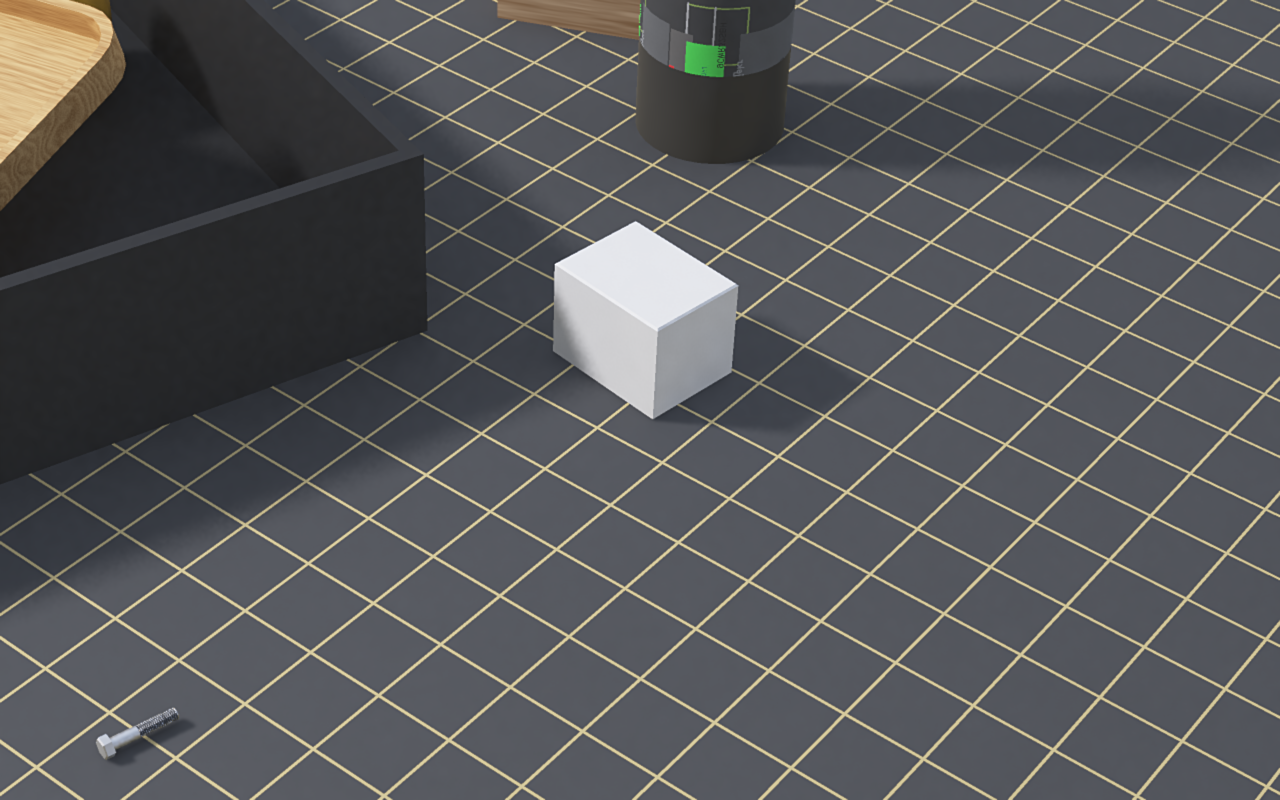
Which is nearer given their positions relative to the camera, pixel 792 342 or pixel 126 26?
pixel 792 342

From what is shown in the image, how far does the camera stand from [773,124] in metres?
0.943

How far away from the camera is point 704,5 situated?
89.6 cm

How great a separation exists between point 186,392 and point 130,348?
0.103 feet

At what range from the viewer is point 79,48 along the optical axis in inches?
33.94

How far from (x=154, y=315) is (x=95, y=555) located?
0.081 m

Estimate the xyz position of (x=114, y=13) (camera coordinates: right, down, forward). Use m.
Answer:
(-0.221, -0.162, 1.005)

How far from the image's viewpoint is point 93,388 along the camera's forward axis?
0.778 meters

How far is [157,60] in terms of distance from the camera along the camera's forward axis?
977 mm

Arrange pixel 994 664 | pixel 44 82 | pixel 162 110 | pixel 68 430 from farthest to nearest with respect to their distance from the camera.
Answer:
pixel 162 110 → pixel 44 82 → pixel 68 430 → pixel 994 664

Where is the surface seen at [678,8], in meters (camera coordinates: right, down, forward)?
(0.015, -0.148, 0.901)

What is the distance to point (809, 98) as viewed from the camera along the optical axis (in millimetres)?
980

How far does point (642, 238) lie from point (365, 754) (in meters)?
0.225

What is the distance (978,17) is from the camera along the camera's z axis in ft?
3.400

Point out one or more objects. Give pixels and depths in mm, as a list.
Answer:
- bolt (134, 733): 691 mm

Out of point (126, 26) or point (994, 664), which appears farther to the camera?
point (126, 26)

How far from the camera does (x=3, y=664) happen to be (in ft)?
2.351

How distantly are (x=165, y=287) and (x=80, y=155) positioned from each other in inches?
6.80
